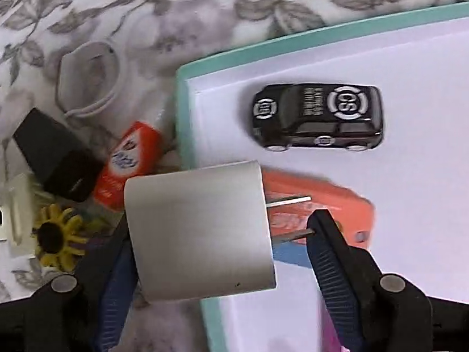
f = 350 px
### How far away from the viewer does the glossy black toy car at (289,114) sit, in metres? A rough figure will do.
0.17 metres

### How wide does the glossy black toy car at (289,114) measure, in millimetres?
32 millimetres

